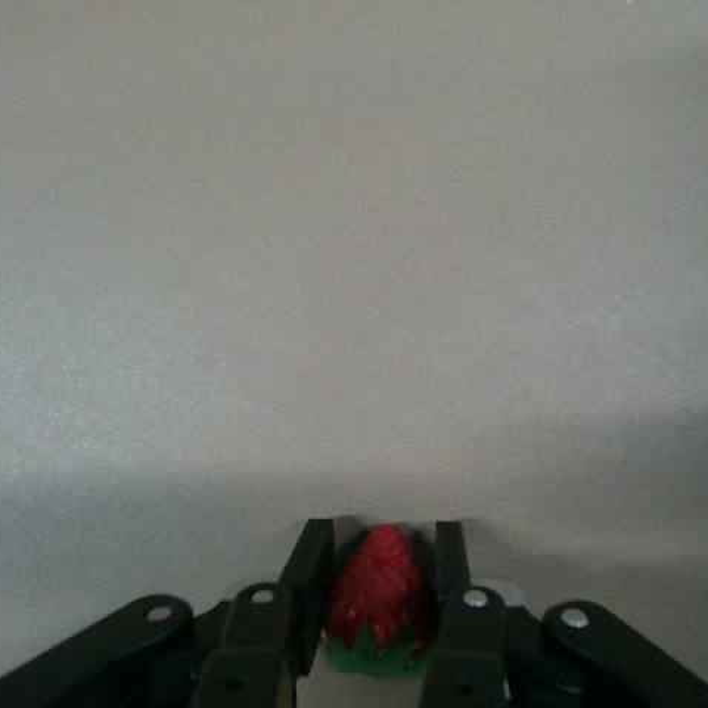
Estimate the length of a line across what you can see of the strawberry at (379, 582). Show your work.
True size ≈ 3.2 cm
Opposite edges: (379, 525), (379, 655)
Size in pixels = 655 − 525 = 130 px
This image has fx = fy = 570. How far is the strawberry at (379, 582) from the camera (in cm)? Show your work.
Depth = focal length × true size ÷ size in pixels = 570 × 3.2 ÷ 130 = 14.0 cm
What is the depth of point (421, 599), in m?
0.142
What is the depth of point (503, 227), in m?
0.170
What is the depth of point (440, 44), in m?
0.176
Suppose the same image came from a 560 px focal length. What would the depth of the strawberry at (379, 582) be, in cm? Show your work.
Depth = focal length × true size ÷ size in pixels = 560 × 3.2 ÷ 130 = 13.8 cm
